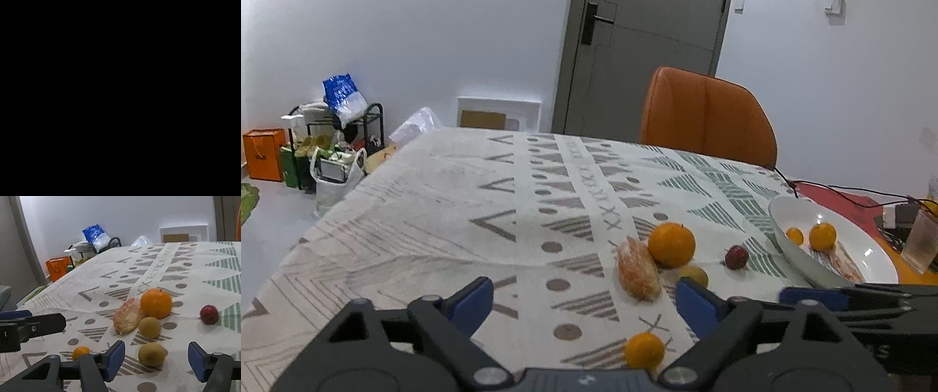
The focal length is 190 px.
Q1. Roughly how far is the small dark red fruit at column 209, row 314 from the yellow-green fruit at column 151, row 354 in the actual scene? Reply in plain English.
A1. It comes to 87 mm.

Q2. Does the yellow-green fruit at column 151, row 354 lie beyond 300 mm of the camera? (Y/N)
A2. N.

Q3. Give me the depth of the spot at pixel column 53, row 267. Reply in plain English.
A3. Estimated at 2540 mm.

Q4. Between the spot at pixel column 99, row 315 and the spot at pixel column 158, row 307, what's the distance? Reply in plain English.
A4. Around 103 mm, point to point.

